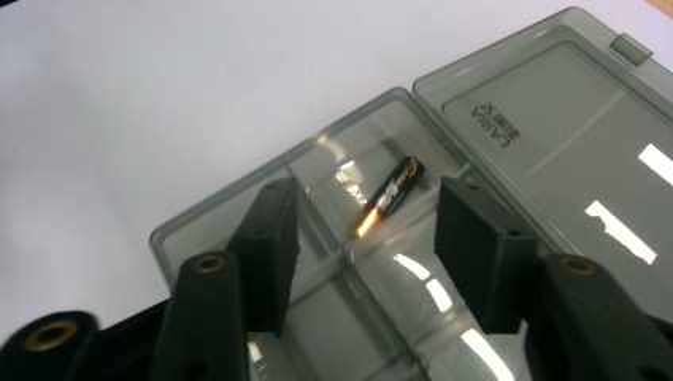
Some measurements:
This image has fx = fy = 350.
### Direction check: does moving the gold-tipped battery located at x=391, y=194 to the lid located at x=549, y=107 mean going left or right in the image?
right

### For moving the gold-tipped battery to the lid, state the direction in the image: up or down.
up

